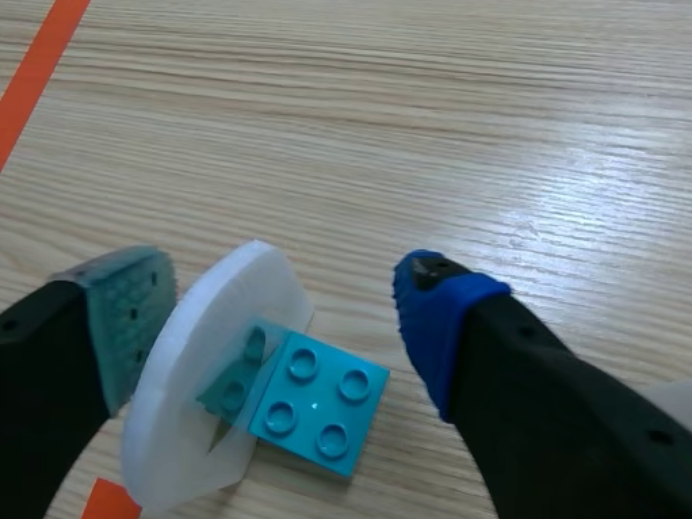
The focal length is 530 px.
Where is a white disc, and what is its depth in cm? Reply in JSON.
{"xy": [251, 290], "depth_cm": 12.7}
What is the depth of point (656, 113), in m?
0.192
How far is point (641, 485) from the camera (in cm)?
6.5
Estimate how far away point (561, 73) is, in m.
0.203
